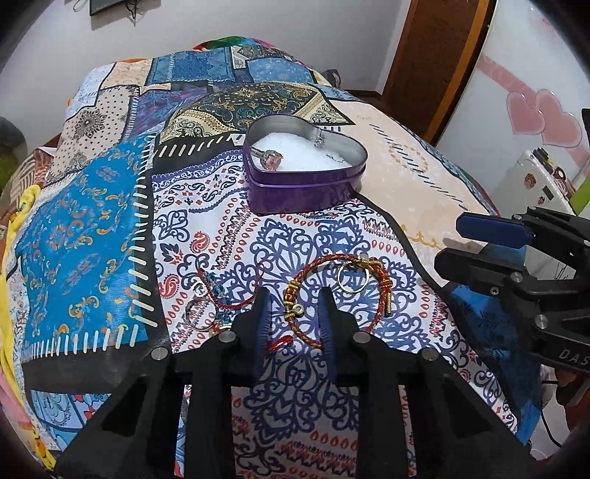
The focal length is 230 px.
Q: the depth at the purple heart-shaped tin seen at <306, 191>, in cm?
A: 14.7
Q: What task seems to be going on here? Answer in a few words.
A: Picking up jewellery, perhaps to put away.
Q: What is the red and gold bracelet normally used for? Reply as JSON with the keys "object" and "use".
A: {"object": "bracelet", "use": "worn around the wrist as jewellery"}
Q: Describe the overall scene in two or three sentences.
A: A bed or similar surface is covered with a colourful patchwork-patterned cloth, and some jewellery and a purple tin rest on it. Black gripper fingers reach in from the bottom of the view, and another black mechanical part is at the right. Behind them are a pale wall, a brown door and a white surface decorated with pink hearts.
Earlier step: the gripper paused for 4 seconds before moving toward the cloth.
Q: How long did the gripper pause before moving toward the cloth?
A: The gripper paused for 4 seconds.
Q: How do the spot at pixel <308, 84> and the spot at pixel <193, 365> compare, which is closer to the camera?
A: spot at pixel <193, 365>
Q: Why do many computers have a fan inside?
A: The fan moves air through the computer to keep its parts from overheating.
